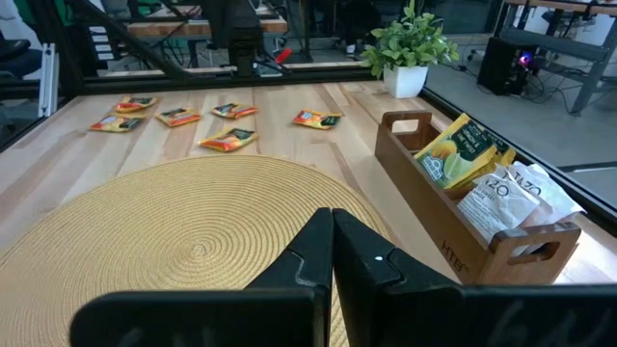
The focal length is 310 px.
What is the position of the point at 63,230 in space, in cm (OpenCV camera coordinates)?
(-26.1, 6.2, 33.0)

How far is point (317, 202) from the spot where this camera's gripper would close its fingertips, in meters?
0.263

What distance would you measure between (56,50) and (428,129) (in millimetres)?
713

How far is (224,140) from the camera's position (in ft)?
1.656

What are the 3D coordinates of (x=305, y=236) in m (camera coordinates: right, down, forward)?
(-0.001, 0.017, 0.081)

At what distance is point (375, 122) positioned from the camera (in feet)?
1.853

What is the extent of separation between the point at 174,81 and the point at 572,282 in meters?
0.757

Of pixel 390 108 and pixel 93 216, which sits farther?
pixel 390 108

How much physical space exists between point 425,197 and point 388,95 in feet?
1.359

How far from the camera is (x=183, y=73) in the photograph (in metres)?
0.711

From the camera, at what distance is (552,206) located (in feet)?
0.775

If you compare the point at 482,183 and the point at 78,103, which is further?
the point at 78,103

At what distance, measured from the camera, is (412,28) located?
598mm

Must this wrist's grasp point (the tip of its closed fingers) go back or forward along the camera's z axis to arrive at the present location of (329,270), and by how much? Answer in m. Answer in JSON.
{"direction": "back", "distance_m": 0.044}

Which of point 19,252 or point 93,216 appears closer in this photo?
point 19,252

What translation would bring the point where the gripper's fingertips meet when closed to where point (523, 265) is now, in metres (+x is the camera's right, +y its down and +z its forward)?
(0.163, 0.056, 0.140)

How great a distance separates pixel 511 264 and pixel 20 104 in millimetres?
861

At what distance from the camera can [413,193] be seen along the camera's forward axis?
1.172 feet

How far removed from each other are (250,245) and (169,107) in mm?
424

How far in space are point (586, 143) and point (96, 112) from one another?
324.8 centimetres

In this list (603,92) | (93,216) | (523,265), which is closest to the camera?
(523,265)

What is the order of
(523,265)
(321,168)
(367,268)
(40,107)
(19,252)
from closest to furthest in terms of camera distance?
(367,268), (523,265), (19,252), (321,168), (40,107)

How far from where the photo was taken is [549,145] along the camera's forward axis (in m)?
2.455

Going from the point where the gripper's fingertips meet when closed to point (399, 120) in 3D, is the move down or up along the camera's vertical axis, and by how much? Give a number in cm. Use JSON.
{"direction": "up", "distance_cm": 9.3}

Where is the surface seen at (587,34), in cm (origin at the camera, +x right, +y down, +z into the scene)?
(262.9, -129.9, 290.1)

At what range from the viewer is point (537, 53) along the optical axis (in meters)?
3.233

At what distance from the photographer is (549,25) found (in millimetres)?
3101
